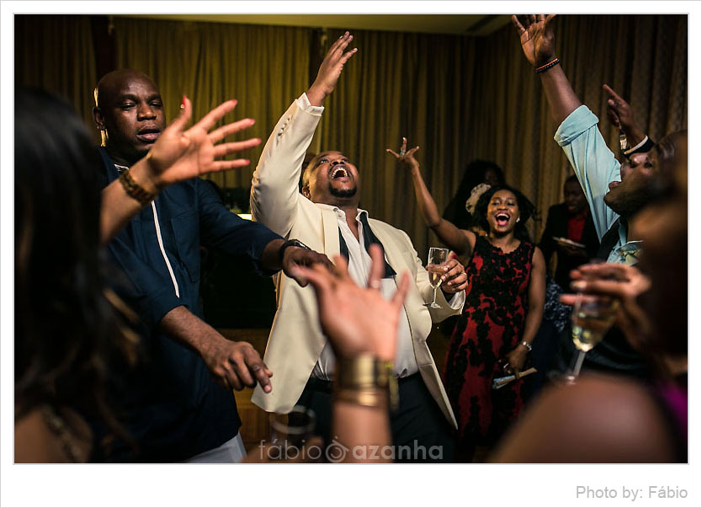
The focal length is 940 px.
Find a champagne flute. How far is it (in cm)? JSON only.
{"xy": [589, 326], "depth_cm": 186.9}
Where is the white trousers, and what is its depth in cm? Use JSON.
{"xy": [221, 453], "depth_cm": 223.3}
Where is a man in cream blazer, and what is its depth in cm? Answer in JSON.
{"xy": [348, 238], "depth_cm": 270.5}
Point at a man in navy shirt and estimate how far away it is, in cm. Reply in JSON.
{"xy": [171, 296], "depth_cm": 206.2}
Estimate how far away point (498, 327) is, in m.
3.50
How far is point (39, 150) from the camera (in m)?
1.53
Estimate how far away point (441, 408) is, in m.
2.66
